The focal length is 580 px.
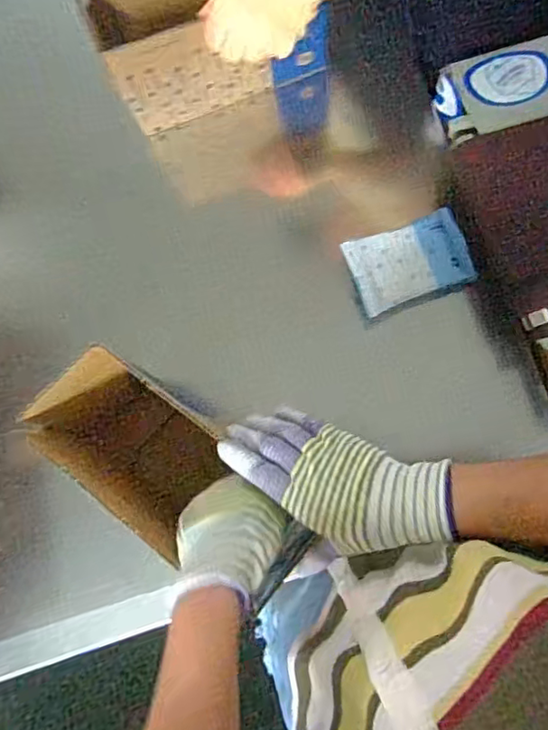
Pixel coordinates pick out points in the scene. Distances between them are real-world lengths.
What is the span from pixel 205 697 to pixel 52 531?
2.051ft

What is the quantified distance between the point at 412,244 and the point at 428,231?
0.081 feet

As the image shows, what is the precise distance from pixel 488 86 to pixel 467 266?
0.20 metres

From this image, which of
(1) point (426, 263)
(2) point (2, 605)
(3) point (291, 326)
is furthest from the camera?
(3) point (291, 326)

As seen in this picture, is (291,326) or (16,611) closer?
(16,611)

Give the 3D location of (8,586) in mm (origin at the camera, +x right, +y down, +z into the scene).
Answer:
(-349, 297, 872)

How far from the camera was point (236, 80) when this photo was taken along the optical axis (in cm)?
65.9

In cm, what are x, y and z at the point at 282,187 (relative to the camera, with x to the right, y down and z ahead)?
(2.1, -27.5, 87.3)

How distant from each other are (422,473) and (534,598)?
154 mm

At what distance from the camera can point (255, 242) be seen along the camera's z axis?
1.16 meters

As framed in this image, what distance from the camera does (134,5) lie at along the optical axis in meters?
0.61

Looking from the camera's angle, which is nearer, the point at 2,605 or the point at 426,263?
the point at 426,263

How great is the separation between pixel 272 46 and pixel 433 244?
10.09 inches

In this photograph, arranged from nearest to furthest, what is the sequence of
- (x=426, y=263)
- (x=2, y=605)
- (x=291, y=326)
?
(x=426, y=263), (x=2, y=605), (x=291, y=326)

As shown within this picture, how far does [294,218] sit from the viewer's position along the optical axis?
1.12 meters

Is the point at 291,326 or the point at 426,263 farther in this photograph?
the point at 291,326

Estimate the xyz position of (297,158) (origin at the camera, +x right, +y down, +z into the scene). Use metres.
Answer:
(0.042, -0.307, 0.837)

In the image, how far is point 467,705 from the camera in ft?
0.84

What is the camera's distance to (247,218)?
45.05 inches

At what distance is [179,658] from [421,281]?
1.364ft

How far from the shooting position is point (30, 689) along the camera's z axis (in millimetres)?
1857

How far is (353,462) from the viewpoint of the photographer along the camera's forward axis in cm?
44.3

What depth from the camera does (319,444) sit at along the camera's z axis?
45.8 centimetres
